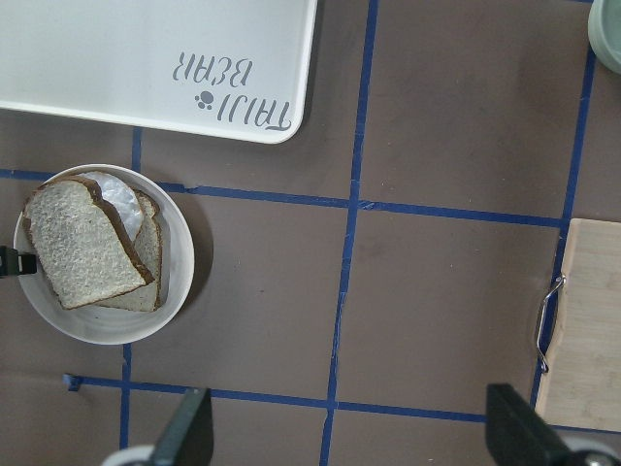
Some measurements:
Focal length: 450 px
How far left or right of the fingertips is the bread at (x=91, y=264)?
248 mm left.
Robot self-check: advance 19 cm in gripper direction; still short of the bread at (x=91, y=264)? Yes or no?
Yes.
